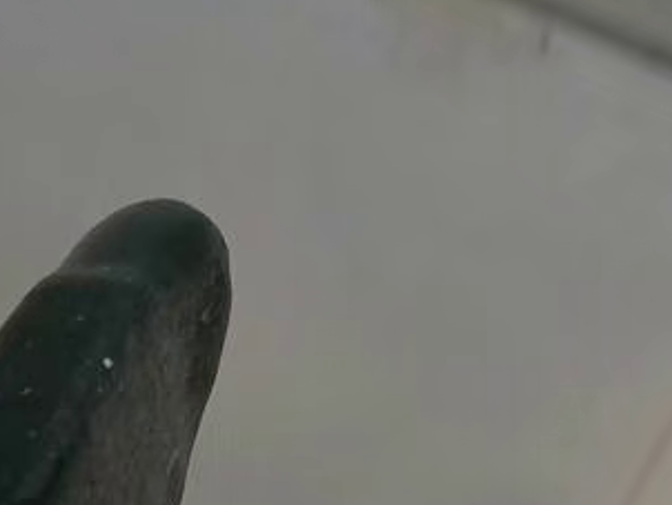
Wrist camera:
Comparing the point at (119, 276) and the point at (452, 163), the smaller distance from the camera belongs to the point at (119, 276).
From the lens, the point at (172, 74) is about 17.0 inches away.
The real-world distance between the point at (172, 74) and the point at (265, 134) is approximately 2.1 inches.
The z-distance from the camera to the point at (170, 319) is 3.3 inches.
